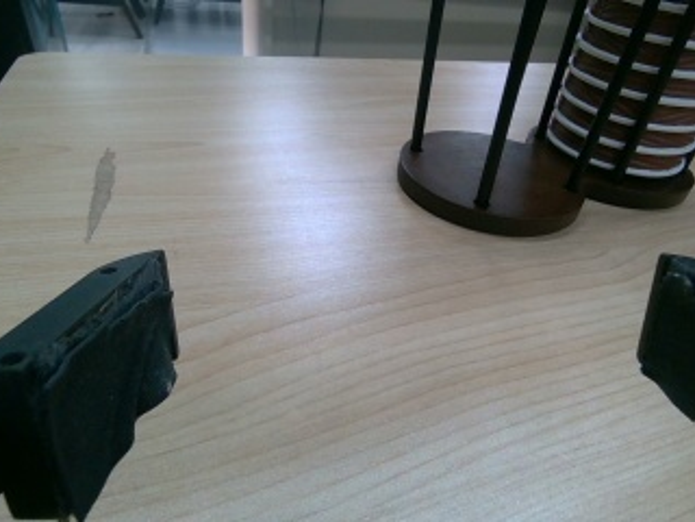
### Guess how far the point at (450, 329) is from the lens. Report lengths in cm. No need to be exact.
The camera is 18 centimetres from the point at (450, 329).

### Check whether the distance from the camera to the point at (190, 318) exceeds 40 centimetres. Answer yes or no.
No.

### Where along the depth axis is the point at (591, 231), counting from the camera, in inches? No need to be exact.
Maybe 10 inches.

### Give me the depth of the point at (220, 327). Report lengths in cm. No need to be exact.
The depth is 17 centimetres.

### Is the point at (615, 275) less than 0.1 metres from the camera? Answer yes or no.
No.

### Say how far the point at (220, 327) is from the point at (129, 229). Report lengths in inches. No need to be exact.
Roughly 3 inches in a straight line.

